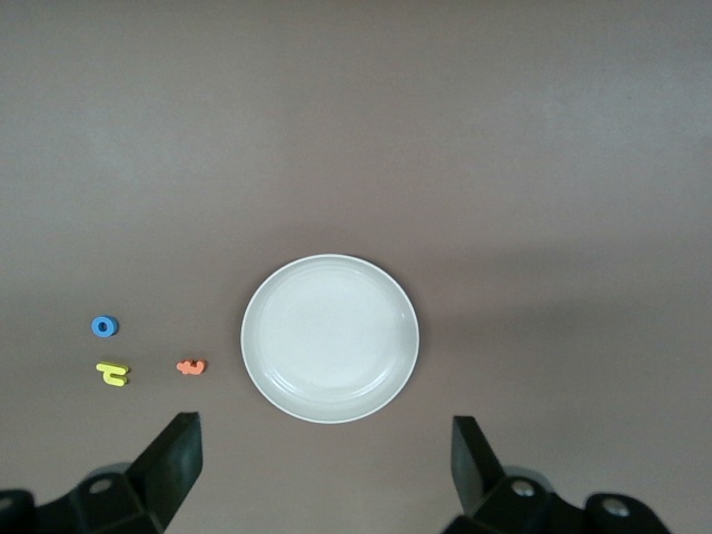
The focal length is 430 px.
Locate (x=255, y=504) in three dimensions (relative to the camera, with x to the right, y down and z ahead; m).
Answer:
(-0.131, 0.300, 0.543)

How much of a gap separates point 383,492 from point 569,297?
1.090ft

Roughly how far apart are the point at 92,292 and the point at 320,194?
0.932 ft

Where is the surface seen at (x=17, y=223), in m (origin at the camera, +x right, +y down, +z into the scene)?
(-0.378, -0.051, 0.471)

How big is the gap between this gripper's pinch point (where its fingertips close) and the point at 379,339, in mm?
340

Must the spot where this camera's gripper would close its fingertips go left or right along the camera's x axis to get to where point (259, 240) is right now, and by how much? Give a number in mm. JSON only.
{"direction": "left", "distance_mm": 100}

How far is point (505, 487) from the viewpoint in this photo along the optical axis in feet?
0.348

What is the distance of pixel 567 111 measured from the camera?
0.464 m

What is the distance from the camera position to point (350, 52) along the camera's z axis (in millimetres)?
447

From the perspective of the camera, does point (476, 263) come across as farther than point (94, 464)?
No

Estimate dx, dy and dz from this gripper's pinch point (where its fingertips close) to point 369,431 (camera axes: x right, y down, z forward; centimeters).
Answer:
(2.4, 13.9, 36.3)

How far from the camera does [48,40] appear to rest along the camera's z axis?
1.439 ft

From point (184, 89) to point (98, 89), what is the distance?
0.090 meters

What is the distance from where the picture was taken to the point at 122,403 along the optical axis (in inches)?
20.24

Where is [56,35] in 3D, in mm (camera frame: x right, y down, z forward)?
(-310, -240, 438)

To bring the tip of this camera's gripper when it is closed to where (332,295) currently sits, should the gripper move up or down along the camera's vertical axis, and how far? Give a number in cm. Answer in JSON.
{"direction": "up", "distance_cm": 3.0}

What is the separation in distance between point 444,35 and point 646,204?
0.967 feet

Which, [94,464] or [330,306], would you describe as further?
[94,464]

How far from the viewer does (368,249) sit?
0.486m

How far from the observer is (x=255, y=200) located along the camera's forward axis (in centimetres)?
47.3

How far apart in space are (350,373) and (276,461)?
0.150 m

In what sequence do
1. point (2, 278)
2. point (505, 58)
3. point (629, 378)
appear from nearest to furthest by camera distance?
point (505, 58) < point (2, 278) < point (629, 378)

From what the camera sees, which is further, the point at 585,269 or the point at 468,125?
the point at 585,269

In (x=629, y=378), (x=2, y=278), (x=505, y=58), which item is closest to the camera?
(x=505, y=58)

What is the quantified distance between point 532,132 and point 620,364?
11.72 inches

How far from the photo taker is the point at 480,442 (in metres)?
0.128

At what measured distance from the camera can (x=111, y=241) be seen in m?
0.478
